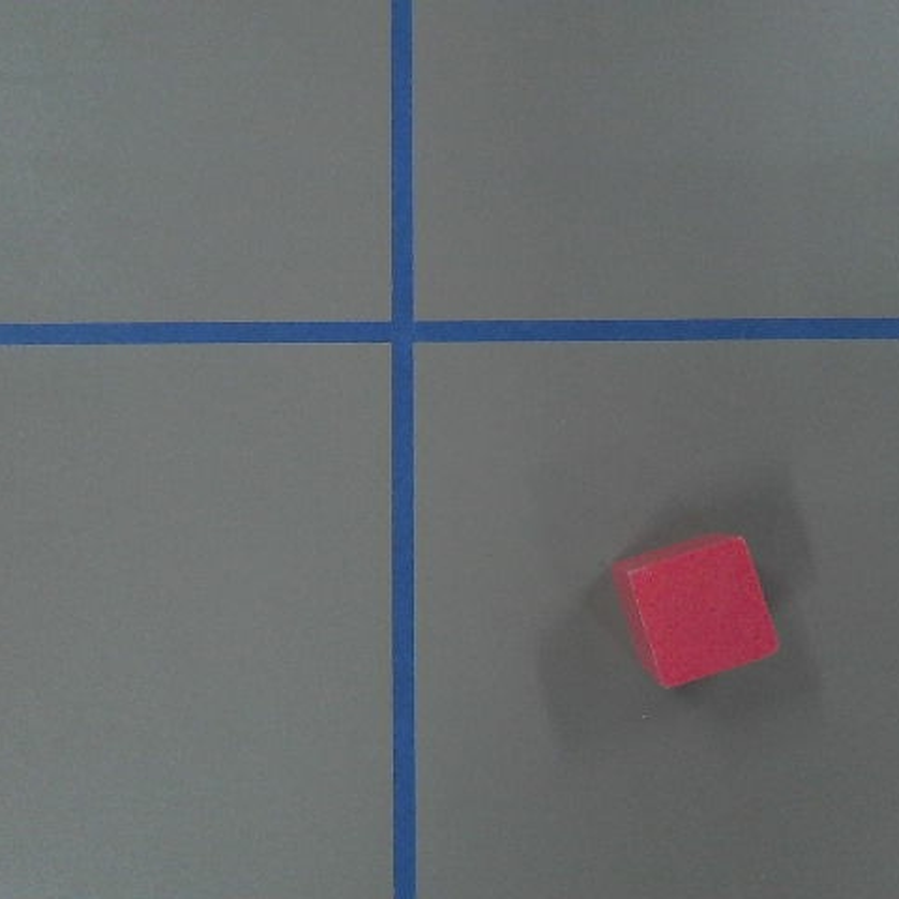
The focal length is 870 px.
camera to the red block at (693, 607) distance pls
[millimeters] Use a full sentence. The z-distance from the camera to the red block at (693, 607) is 352 mm.
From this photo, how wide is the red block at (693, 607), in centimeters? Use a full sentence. Measured across, the red block at (693, 607) comes to 5.5 cm.
